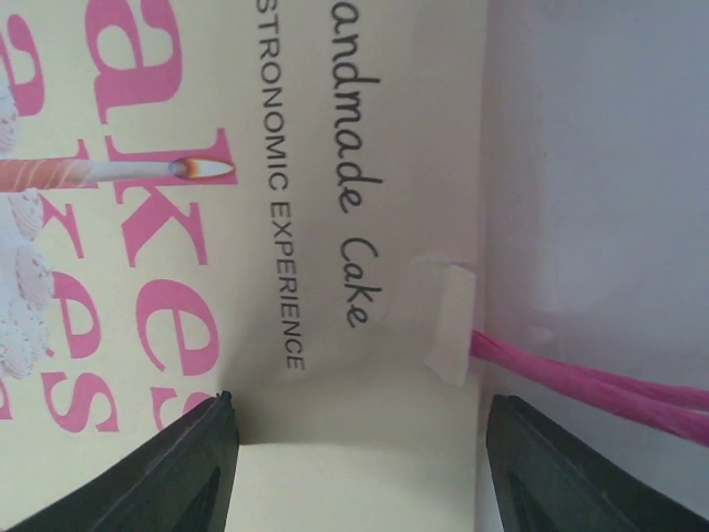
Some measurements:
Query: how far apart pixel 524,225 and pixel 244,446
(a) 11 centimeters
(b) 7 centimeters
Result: (b)
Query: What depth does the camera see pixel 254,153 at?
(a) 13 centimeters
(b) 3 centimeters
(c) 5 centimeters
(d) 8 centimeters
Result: (d)
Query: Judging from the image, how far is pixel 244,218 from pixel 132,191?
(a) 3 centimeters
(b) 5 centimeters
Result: (a)
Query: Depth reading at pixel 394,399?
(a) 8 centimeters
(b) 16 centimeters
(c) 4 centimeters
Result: (a)
